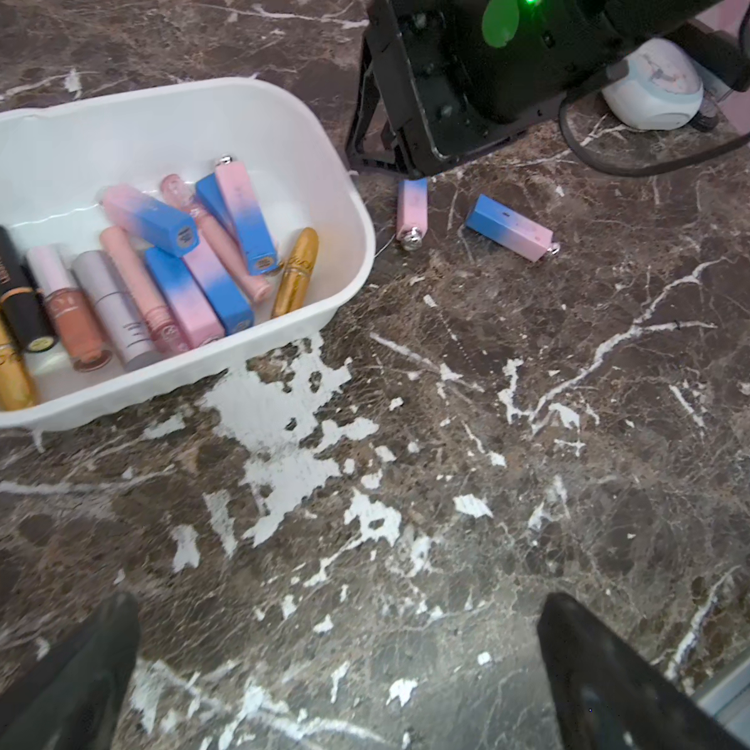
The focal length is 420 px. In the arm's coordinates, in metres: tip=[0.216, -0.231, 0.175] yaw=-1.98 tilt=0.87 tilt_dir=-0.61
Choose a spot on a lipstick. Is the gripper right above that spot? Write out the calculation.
Lipstick: pixel (0, 257)
Where the gripper would land: (278, 575)
Error right in the image ≈ -0.176 m
Error up in the image ≈ 0.165 m
Image right, in the arm's axes = (cos(yaw), sin(yaw)) = (cos(-1.98), sin(-1.98)) = (-0.398, -0.917)
Image up, in the arm's axes = (-sin(yaw), cos(yaw)) = (0.917, -0.398)
Move = error right × image right + error up × image up = -0.176 × (-0.398, -0.917) + 0.165 × (0.917, -0.398) = (0.221, 0.096) m
Target = tip + move = (0.216, -0.231) + (0.221, 0.096) = (0.437, -0.135) m
Length of the move = √(0.221² + 0.096²) = 0.241 m
Lined up (within 0.02 m)? 0.241 ≥ 0.02, so no
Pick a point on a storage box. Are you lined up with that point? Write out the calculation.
Storage box: pixel (21, 168)
Where the gripper would land: (278, 575)
Error right in the image ≈ -0.169 m
Error up in the image ≈ 0.213 m
Image right, in the arm's axes = (cos(yaw), sin(yaw)) = (cos(-1.98), sin(-1.98)) = (-0.398, -0.917)
Image up, in the arm's axes = (-sin(yaw), cos(yaw)) = (0.917, -0.398)
Move = error right × image right + error up × image up = -0.169 × (-0.398, -0.917) + 0.213 × (0.917, -0.398) = (0.263, 0.070) m
Target = tip + move = (0.216, -0.231) + (0.263, 0.070) = (0.479, -0.161) m
Length of the move = √(0.263² + 0.070²) = 0.272 m
Lined up (within 0.02 m)? 0.272 ≥ 0.02, so no
